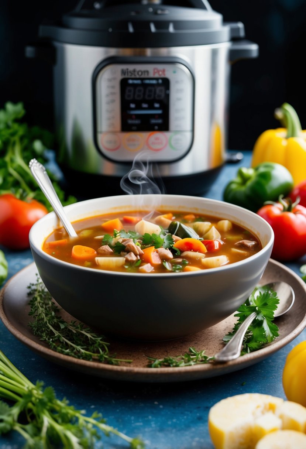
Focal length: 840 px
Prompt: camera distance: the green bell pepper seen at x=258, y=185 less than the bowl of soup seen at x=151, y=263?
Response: no

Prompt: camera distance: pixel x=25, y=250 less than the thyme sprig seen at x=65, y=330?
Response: no

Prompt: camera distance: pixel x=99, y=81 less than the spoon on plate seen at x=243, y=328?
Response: no

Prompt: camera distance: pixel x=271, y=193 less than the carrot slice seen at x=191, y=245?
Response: no

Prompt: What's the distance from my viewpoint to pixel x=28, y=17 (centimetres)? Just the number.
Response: 108.6

